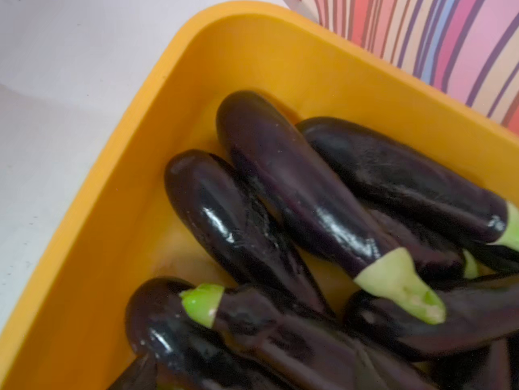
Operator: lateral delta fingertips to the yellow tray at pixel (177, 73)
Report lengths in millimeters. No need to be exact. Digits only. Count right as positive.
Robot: -38
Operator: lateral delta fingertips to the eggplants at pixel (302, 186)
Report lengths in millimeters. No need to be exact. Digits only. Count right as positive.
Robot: +20
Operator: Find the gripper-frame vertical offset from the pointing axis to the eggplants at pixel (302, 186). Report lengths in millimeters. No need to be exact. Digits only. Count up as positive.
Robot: +39
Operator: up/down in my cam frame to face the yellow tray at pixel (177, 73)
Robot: up
